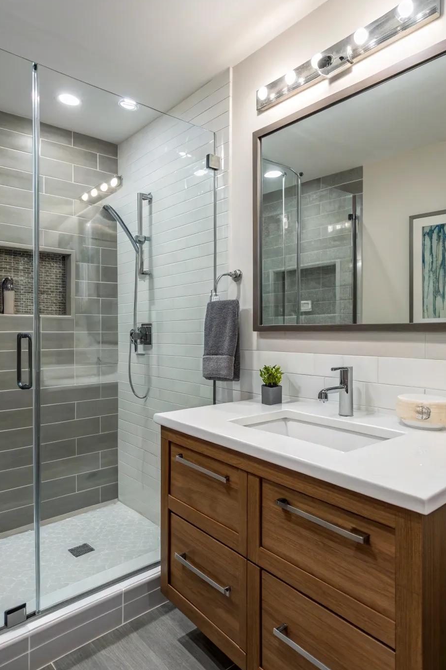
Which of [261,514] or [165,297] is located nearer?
[261,514]

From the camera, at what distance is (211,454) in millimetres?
1370

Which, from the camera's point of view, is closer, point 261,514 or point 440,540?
point 440,540

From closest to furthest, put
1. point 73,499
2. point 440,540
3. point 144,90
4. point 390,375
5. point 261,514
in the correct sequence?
point 440,540 → point 261,514 → point 390,375 → point 73,499 → point 144,90

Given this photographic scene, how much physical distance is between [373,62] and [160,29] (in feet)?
3.25

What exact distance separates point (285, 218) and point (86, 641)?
6.42ft

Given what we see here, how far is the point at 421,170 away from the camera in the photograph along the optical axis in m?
1.45

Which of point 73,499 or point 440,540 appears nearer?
point 440,540

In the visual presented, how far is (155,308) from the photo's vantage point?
2.28 meters

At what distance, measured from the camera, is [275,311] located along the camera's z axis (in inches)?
77.0

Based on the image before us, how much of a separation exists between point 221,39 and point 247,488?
2.02 m

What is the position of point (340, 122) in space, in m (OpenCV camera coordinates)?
(0.48, -0.86, 1.69)

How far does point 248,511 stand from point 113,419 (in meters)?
1.15

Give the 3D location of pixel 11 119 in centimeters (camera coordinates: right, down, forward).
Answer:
(-102, -103, 199)

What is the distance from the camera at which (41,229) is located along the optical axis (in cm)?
183

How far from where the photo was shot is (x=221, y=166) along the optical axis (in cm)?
226

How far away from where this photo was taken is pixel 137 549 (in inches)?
79.1

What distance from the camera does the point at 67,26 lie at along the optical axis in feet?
6.23

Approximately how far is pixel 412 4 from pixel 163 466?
188 centimetres

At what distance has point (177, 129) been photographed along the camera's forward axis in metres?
2.32

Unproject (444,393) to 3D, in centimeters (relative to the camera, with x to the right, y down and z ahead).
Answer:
(73, 20, 138)

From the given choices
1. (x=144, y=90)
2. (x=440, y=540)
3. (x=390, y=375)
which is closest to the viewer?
(x=440, y=540)

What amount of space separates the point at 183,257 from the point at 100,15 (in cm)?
113
